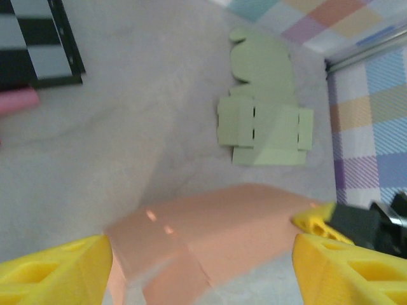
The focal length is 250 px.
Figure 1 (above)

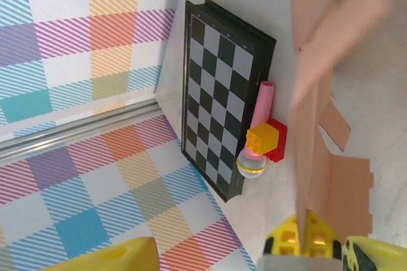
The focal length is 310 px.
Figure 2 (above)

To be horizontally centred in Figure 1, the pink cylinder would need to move right.
